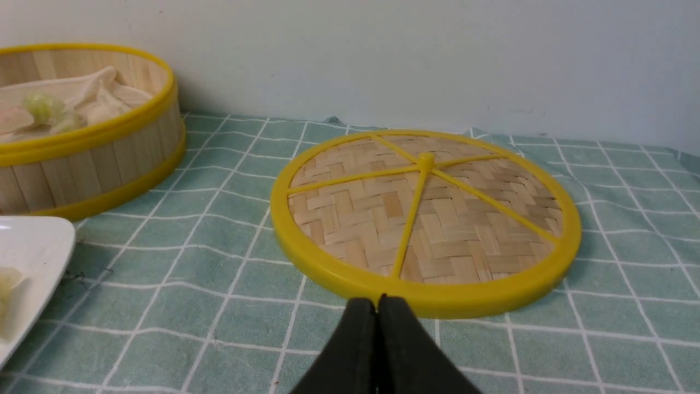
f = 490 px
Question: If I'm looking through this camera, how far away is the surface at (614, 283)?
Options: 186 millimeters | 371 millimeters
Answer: 371 millimeters

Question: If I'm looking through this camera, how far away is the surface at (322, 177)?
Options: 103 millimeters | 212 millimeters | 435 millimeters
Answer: 435 millimeters

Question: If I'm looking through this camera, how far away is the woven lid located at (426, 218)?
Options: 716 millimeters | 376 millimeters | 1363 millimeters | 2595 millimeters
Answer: 376 millimeters

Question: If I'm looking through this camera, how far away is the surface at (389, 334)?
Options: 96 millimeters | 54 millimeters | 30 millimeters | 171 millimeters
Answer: 96 millimeters

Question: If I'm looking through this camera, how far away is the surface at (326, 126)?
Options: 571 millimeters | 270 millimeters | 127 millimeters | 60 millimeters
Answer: 571 millimeters

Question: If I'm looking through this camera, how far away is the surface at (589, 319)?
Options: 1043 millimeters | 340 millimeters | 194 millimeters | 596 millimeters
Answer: 340 millimeters

